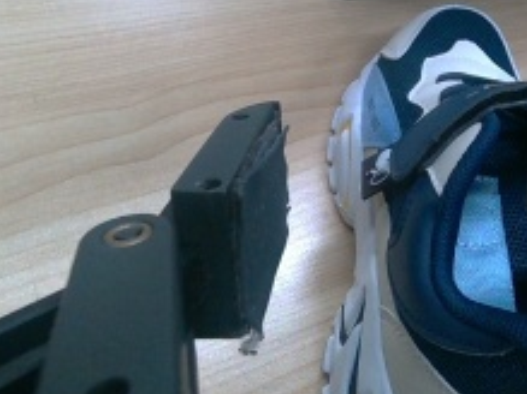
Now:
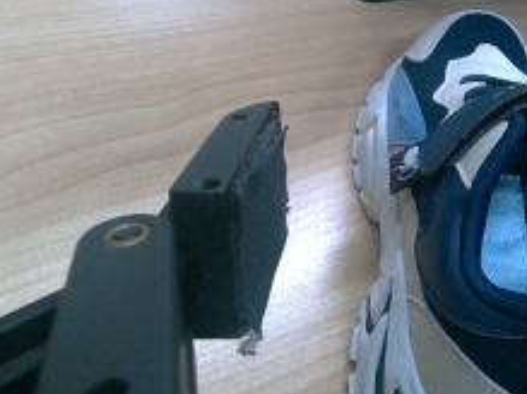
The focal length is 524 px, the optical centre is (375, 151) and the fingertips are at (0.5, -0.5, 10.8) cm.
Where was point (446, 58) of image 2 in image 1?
[422, 56]
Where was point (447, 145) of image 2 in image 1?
[420, 148]
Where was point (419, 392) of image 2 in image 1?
out of view
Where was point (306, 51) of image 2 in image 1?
[280, 49]
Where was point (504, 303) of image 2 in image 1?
[475, 318]
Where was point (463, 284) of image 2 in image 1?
[433, 297]
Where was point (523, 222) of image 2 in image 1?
[501, 226]
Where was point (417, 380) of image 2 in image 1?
out of view
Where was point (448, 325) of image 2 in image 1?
[419, 339]
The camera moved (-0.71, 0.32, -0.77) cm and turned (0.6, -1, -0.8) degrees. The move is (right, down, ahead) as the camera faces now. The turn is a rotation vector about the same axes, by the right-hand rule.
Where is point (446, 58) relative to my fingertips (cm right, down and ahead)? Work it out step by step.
Match in image 1: (422, 56)
Lens distortion: small
Without the rotation = (422, 56) rotated by (-0.6, 1, 0.8) degrees = (432, 62)
Disparity in x = 432 − 446 = -14 px
Pixels from centre = 432 − 375 = 57 px
Depth = (focal length × move right − pixels from centre × move ahead) ÷ disparity = (524 × (-0.71) − 57 × (-0.77)) ÷ (-14) = (-372.04 − (-43.89)) ÷ (-14) = -328.15 ÷ (-14) = 23.4 cm
Right of the camera = (x − centre x) × depth ÷ focal length = (446 − 375) × 23.4 ÷ 524 = 3.2 cm
Down from the camera = (y − centre y) × depth ÷ focal length = (58 − 151) × 23.4 ÷ 524 = -4.2 cm
Offset = (right, down, depth) − fingertips = (3.2, -4.2, 23.4) − (0.5, -0.5, 10.8) = (2.7, -3.7, 12.6) cm
Between the fingers? no
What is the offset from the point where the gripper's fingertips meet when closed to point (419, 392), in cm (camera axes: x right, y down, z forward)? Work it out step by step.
Match in image 1: out of view, so can't triangulate
Depth ≈ 16.0 cm
Right of the camera = (x − centre x) × depth ÷ focal length = (419 − 375) × 16.0 ÷ 524 = 1.3 cm
Down from the camera = (y − centre y) × depth ÷ focal length = (392 − 151) × 16.0 ÷ 524 = 7.4 cm
Offset = (right, down, depth) − fingertips = (1.3, 7.4, 16.0) − (0.5, -0.5, 10.8) = (0.8, 7.9, 5.2) cm
Between the fingers? no
